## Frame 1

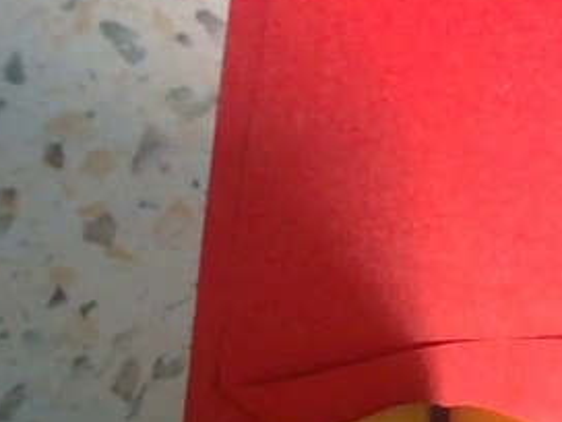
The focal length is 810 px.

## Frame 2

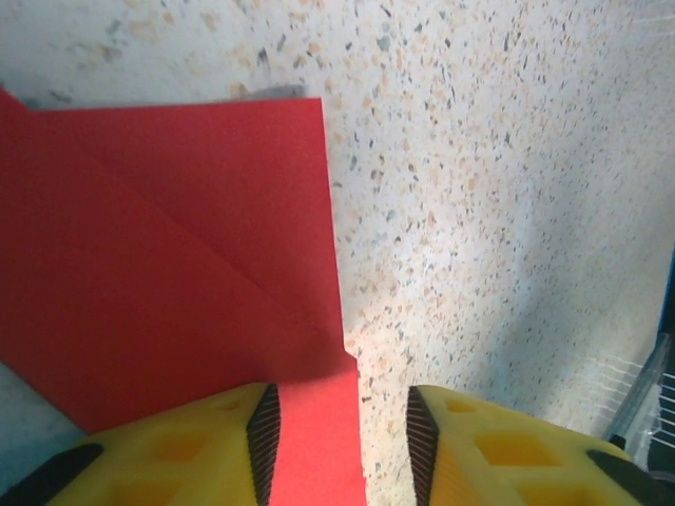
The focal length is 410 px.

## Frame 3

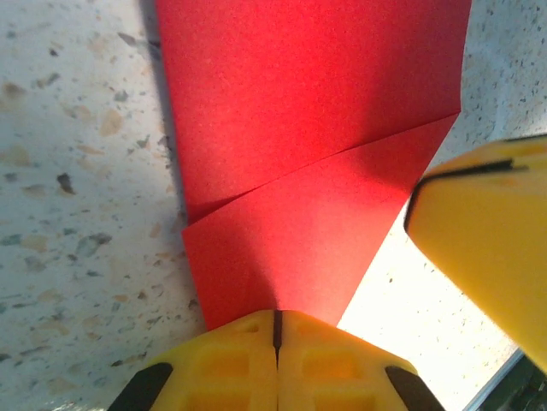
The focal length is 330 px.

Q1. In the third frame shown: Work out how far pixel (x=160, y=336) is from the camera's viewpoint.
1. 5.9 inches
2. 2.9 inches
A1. 2

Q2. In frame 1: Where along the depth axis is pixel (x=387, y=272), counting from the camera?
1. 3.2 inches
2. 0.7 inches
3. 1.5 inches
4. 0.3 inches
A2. 1

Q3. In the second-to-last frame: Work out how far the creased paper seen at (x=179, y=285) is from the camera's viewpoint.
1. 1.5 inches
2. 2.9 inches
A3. 2

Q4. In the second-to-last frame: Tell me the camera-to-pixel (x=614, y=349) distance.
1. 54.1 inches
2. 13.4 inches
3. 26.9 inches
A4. 2

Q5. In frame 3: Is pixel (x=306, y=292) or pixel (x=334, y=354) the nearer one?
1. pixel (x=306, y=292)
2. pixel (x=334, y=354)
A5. 2

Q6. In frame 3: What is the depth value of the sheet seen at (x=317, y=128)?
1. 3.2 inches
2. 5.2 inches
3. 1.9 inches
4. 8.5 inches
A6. 1

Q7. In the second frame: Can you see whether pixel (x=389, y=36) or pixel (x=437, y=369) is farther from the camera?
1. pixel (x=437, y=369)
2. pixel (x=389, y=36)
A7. 1

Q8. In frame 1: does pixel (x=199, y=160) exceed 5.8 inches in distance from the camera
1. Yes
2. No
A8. 2

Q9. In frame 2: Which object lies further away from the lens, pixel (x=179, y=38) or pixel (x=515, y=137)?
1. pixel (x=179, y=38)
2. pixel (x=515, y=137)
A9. 2

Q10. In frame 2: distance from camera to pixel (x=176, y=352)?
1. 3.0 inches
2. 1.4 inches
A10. 1

